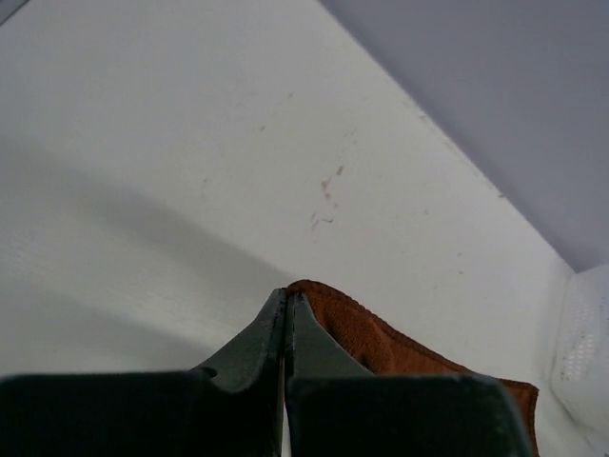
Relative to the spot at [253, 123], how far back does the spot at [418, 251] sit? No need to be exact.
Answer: Roughly 12 cm.
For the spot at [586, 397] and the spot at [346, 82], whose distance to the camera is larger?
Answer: The spot at [586, 397].
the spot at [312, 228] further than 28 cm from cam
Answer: Yes.
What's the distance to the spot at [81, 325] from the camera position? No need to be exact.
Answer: Roughly 26 cm.
